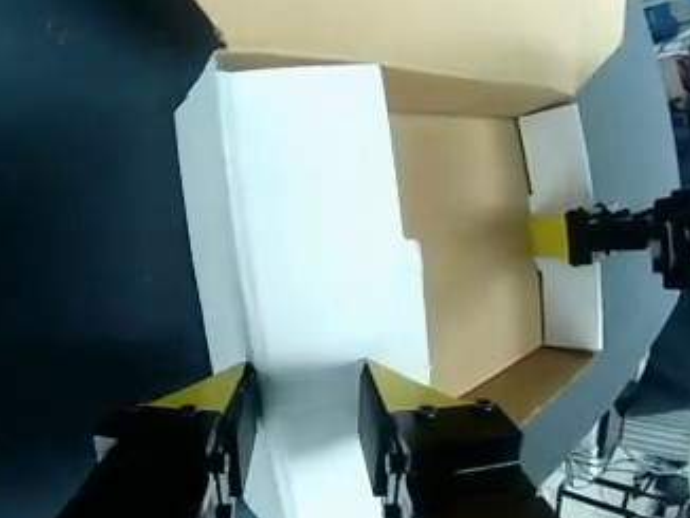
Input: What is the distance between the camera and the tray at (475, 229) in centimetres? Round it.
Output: 21 cm.
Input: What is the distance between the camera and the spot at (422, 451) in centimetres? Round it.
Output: 7 cm.
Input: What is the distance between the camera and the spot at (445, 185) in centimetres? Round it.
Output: 20 cm.
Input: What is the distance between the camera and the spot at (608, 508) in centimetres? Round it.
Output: 160 cm.
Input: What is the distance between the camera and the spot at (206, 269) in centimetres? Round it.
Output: 13 cm.
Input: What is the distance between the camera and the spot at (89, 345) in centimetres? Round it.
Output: 12 cm.
